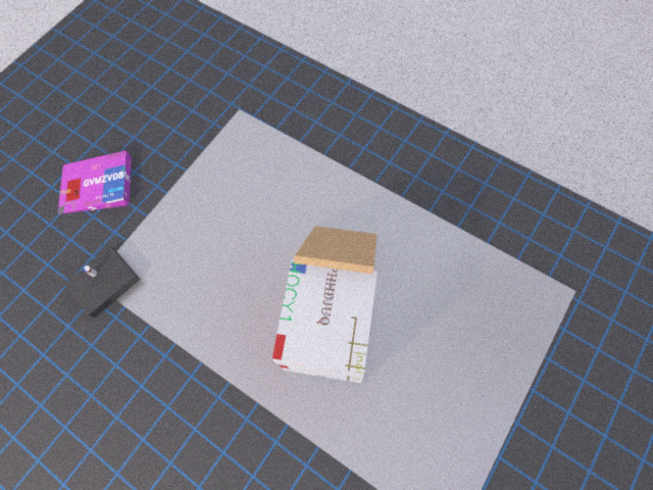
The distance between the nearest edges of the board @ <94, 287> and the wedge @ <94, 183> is 5.8 cm.
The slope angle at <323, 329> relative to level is 0°.
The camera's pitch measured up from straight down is 22°.
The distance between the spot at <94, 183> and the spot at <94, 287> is 13.7 cm.
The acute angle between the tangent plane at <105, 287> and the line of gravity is 90°.
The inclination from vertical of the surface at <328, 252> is 37°.
